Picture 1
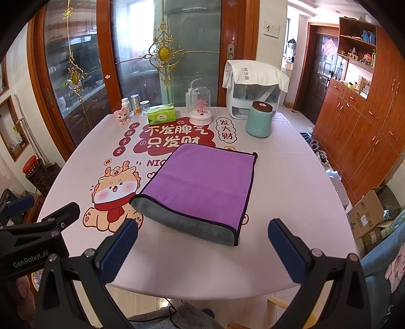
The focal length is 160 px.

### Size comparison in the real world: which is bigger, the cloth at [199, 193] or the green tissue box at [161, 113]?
The cloth.

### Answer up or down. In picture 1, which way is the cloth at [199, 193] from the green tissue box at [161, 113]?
Down.

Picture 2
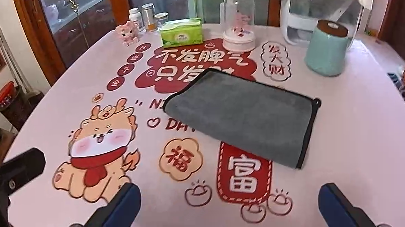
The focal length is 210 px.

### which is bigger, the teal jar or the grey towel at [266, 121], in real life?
The grey towel.

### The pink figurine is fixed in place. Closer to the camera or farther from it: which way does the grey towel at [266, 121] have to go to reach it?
Farther.

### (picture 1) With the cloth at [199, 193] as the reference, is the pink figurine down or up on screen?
Up.

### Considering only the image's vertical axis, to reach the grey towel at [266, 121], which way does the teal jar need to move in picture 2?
Down.

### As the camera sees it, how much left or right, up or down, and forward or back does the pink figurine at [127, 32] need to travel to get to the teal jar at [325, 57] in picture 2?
Right: 0.632 metres, down: 0.159 metres, back: 0.163 metres.

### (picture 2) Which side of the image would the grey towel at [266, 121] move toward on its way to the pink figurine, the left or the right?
Left.

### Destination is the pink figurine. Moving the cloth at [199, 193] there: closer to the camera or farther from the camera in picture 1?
Farther.

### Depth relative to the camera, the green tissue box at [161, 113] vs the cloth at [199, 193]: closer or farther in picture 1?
Farther.

